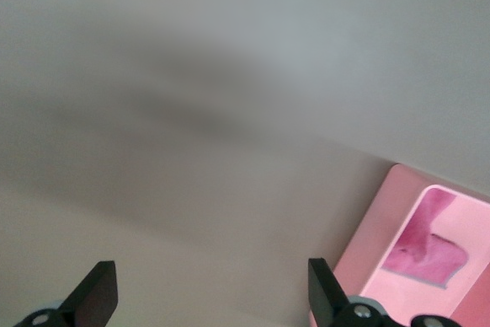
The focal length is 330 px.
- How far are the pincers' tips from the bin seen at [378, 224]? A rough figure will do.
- 35 centimeters.
